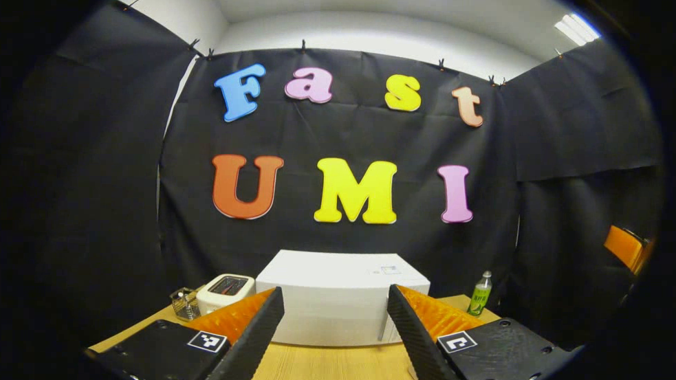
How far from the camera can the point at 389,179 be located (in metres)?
0.882

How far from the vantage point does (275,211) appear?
82.3 cm

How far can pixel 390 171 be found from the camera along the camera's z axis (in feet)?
2.907

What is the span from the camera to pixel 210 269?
771 millimetres

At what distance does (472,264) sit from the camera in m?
0.808

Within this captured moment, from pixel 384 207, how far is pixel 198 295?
28.91 inches

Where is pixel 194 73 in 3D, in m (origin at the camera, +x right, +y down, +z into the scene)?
(-0.745, -0.695, 0.802)

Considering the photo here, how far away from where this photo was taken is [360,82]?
2.956ft

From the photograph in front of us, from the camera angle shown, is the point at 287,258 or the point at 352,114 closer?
the point at 287,258

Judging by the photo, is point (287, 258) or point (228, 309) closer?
point (228, 309)

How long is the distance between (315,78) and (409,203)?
75.6 centimetres

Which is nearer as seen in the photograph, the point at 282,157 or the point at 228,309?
the point at 228,309

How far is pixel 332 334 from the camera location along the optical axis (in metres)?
0.408

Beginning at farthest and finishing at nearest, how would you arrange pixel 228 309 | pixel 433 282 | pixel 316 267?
pixel 433 282 > pixel 316 267 > pixel 228 309

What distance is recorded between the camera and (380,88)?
90.8 centimetres

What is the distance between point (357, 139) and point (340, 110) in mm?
161

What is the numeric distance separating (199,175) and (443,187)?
103.8 centimetres

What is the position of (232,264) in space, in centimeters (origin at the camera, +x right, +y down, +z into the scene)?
(-43.0, 34.1, 77.6)

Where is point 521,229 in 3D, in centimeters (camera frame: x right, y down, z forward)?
(89.7, 21.0, 78.0)

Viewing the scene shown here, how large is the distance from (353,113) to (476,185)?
25.97 inches

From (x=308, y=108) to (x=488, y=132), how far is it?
34.53 inches

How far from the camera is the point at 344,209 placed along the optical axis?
854 mm

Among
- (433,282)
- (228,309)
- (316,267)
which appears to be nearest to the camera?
(228,309)
